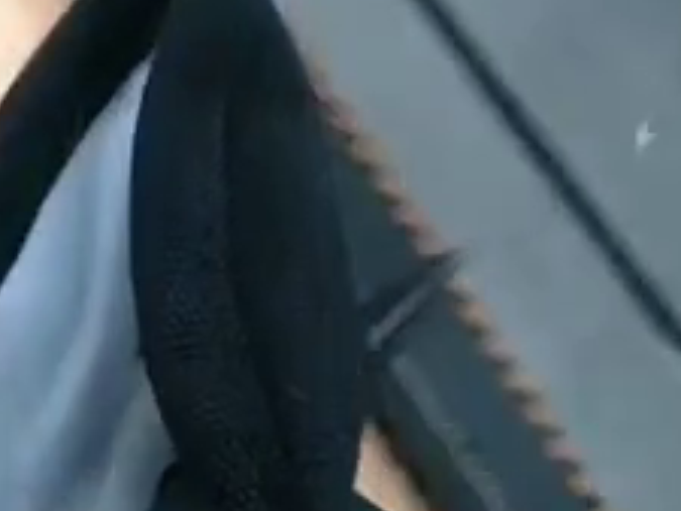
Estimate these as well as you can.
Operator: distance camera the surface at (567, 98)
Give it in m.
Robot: 2.164 meters
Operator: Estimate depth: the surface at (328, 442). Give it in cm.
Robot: 9.2 centimeters
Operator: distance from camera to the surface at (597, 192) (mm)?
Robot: 2089 millimeters
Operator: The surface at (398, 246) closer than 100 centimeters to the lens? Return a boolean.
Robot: true
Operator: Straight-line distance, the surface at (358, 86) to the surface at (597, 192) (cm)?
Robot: 55.1 centimeters
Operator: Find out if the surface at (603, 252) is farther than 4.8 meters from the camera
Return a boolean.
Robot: false
